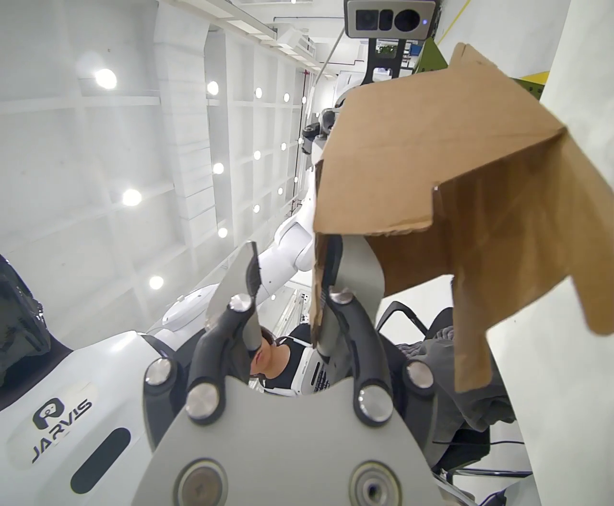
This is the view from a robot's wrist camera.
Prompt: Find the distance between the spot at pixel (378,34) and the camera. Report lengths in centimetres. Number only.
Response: 16.6

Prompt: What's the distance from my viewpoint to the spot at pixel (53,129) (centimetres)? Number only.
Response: 262.1

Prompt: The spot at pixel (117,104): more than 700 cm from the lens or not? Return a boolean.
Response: false

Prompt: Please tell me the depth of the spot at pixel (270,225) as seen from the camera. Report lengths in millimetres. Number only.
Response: 6371

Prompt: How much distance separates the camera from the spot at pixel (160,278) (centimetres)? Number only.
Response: 421.8

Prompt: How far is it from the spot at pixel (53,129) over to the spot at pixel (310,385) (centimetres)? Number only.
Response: 411.4

